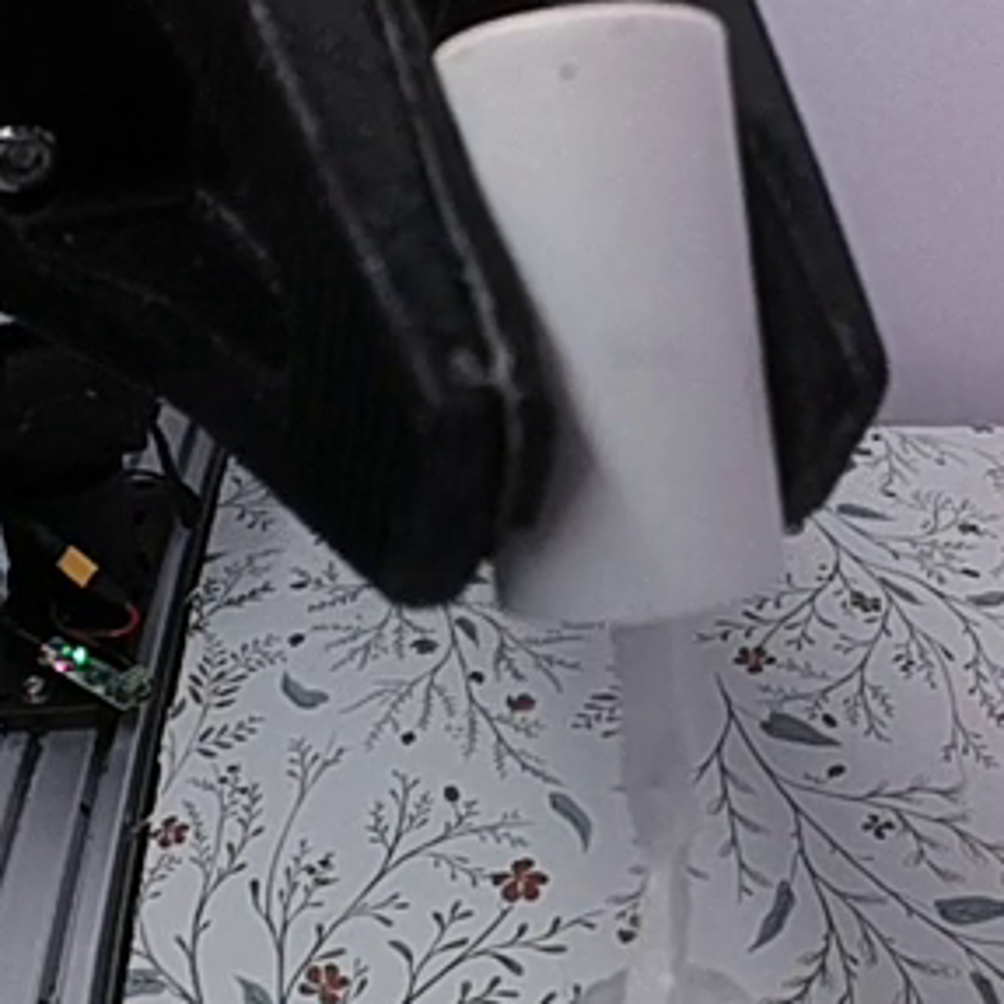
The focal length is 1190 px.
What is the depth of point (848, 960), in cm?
37.7
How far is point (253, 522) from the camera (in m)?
0.583
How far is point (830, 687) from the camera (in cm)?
50.2
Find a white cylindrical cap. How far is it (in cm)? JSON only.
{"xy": [599, 106], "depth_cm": 5.2}
